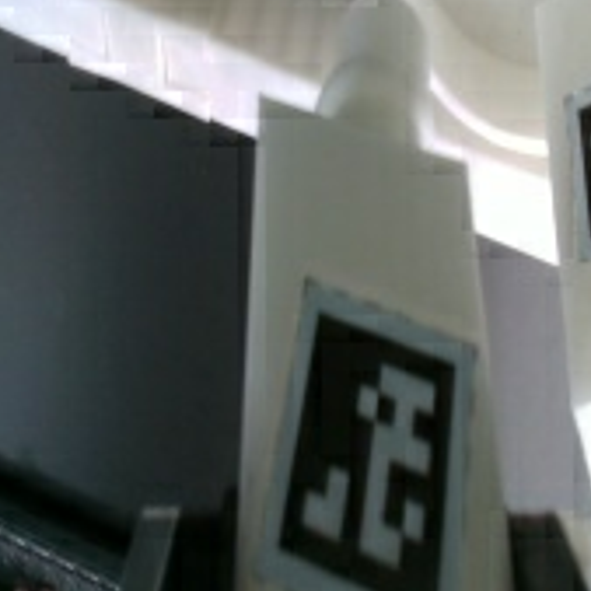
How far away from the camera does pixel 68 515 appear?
48.7 cm

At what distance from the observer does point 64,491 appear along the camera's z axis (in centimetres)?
46.7

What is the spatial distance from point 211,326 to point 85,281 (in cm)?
7.2

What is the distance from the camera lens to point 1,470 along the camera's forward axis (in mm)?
475

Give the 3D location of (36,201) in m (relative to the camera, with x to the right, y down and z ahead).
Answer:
(-0.133, -0.028, 0.293)

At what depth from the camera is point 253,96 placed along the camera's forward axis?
0.601 ft

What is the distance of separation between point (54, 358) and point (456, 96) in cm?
29.2

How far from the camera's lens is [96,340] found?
345mm

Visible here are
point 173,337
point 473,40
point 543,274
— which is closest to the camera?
point 473,40

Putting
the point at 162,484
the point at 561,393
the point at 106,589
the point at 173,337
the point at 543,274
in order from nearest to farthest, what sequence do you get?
the point at 543,274 → the point at 561,393 → the point at 173,337 → the point at 162,484 → the point at 106,589

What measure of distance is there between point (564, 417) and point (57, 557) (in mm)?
404

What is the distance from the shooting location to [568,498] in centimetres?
30.7

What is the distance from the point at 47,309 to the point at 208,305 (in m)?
0.11

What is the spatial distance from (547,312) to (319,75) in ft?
0.43

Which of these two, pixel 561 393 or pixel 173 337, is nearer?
pixel 561 393

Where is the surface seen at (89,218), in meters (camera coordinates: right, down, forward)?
(-0.106, -0.022, 0.290)

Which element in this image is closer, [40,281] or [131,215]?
[131,215]

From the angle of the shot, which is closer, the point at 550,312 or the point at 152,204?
the point at 550,312

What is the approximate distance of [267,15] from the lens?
0.18 metres

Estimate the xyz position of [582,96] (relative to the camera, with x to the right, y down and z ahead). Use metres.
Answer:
(0.071, -0.028, 0.132)

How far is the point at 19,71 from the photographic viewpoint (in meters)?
0.25

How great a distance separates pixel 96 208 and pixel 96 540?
0.26 meters

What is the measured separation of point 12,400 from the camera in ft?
1.34
